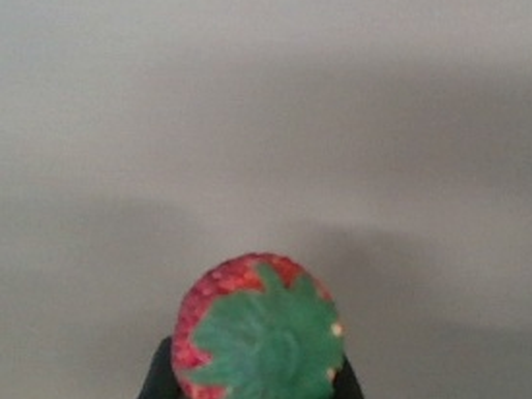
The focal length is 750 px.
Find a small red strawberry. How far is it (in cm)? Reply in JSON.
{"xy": [256, 339], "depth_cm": 13.2}
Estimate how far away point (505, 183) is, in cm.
18.3
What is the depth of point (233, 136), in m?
0.18
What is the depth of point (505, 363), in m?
0.19
